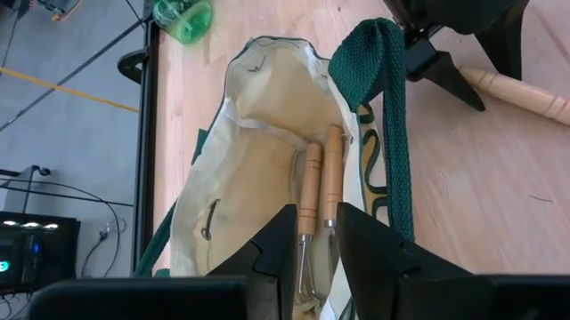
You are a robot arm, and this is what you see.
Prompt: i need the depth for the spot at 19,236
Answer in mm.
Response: 1819 mm

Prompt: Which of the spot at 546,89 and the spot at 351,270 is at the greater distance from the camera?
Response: the spot at 546,89

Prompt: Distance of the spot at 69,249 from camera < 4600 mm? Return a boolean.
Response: true

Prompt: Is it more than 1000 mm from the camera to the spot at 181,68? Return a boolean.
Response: false

